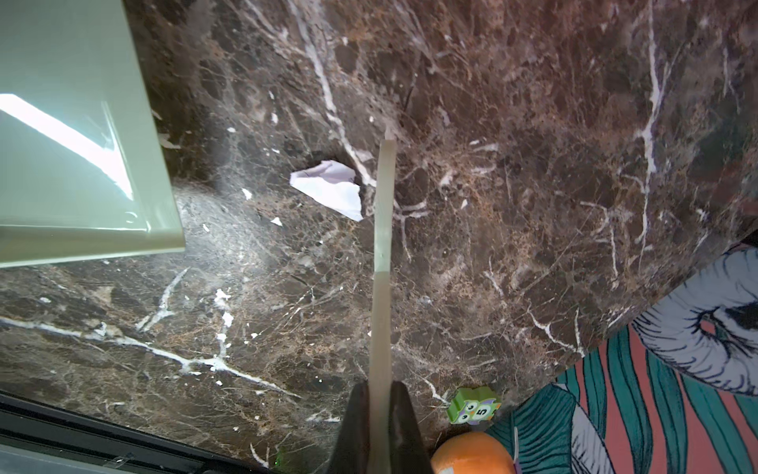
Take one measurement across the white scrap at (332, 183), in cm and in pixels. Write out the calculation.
Real size ~ 3.5 cm
Endpoints: (322, 204), (343, 163)
Size in the image = sqrt((343 - 322)**2 + (204 - 163)**2) = 46 px
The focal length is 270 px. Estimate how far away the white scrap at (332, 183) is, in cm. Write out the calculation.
Depth = focal length * real size / size in the image = 270 * 3.5 / 46 = 20.5 cm
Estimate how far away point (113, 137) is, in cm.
15.6
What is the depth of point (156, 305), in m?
0.217
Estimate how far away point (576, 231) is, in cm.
29.4
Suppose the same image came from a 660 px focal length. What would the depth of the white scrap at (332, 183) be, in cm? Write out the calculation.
Depth = focal length * real size / size in the image = 660 * 3.5 / 46 = 50.2 cm
